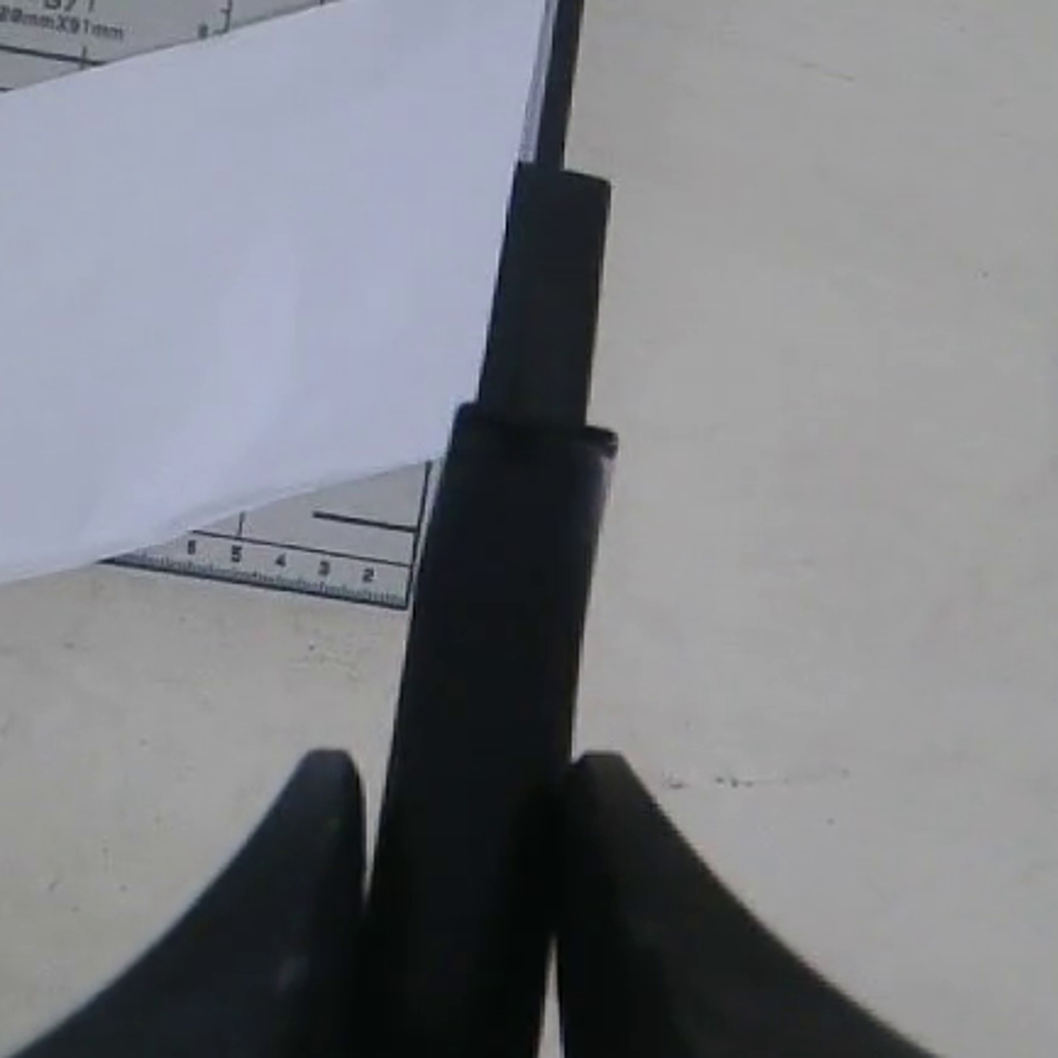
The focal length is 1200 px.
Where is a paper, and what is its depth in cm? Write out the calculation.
Position in the image: (169, 291)
Opposite edges: (168, 49), (291, 492)
Span in the image = √((291 - 168)² + (492 - 49)²) = 460 px
Actual span ≈ 10.4 cm
Distance = focal length · actual span / span in the image = 1200 · 10.4 / 460 = 27.1 cm
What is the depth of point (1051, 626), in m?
0.311
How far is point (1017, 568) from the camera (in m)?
0.311
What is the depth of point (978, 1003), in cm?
31.2
